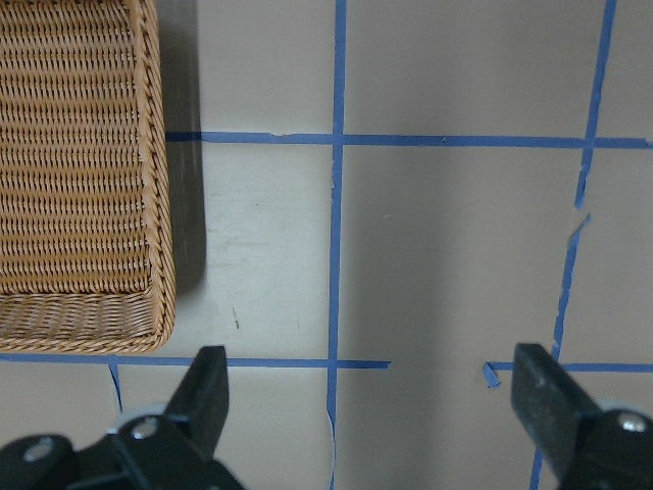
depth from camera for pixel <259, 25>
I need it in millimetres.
428 mm

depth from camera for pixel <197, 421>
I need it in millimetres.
114 mm

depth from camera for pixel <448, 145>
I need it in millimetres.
455 mm

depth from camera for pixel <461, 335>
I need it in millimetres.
507 mm

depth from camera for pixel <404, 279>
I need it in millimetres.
491 mm

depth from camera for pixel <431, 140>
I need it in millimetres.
454 mm

